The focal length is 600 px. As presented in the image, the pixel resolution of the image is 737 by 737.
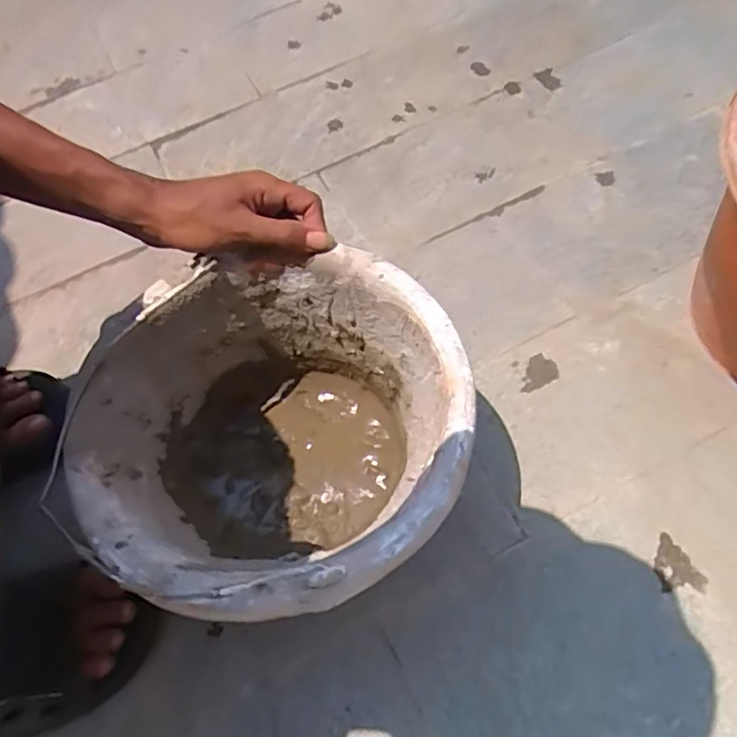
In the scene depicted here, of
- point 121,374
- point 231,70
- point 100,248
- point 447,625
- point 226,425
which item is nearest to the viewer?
point 121,374

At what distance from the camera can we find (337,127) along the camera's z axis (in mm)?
754

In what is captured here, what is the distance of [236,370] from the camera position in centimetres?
50.9

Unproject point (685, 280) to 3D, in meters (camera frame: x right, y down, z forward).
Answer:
(0.313, -0.087, 0.594)

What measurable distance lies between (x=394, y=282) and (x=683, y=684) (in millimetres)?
362

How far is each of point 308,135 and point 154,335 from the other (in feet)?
1.40

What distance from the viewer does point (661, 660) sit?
0.45m

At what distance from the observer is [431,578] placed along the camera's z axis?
19.13 inches

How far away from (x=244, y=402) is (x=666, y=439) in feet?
1.21

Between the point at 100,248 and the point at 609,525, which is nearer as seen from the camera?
the point at 609,525

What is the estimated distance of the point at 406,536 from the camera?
1.120 ft

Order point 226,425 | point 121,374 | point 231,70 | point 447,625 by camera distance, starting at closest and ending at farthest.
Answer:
point 121,374 < point 447,625 < point 226,425 < point 231,70

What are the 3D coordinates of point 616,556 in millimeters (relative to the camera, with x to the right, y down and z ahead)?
(200, 151, 485)

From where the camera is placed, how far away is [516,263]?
622 mm

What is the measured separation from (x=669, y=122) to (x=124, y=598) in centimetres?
74.6

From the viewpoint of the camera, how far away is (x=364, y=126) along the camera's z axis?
0.75 m

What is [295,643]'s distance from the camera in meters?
0.48

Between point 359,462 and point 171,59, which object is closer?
point 359,462

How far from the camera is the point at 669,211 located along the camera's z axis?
638mm

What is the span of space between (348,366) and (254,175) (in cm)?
17.6

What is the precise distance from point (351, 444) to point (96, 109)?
0.58 meters

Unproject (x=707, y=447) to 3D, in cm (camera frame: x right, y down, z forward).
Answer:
(28.9, 6.7, 51.4)
